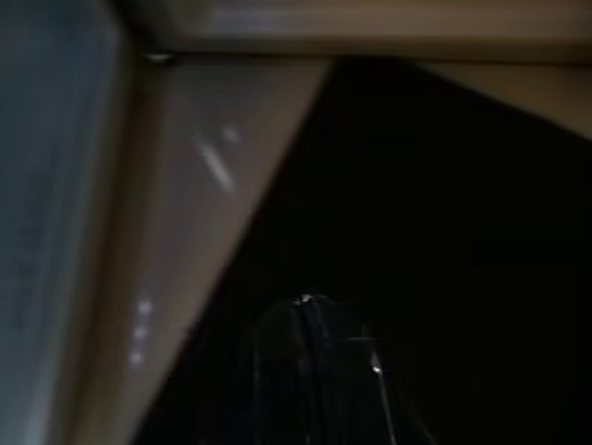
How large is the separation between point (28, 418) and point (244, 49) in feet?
1.393

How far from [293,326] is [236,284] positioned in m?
0.596

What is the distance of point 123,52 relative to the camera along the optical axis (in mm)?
719

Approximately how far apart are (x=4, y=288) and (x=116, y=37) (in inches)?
11.19

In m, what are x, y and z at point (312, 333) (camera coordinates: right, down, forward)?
(0.002, 0.013, 0.084)

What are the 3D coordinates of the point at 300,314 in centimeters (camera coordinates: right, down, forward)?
(0.1, 1.2, 8.9)

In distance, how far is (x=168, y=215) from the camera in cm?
70.3

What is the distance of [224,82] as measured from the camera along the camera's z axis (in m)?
0.750

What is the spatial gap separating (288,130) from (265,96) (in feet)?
0.154

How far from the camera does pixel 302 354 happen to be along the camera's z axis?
0.081m

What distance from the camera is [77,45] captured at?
0.643m

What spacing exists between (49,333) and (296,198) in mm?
269

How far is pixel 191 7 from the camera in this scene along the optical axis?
2.201 ft

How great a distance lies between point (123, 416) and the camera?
64.5 centimetres

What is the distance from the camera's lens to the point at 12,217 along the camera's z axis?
55.8 cm

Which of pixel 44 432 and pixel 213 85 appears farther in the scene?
pixel 213 85

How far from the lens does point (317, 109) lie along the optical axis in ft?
2.405

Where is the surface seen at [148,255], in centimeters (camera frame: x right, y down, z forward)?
(-14.7, 3.3, 69.1)
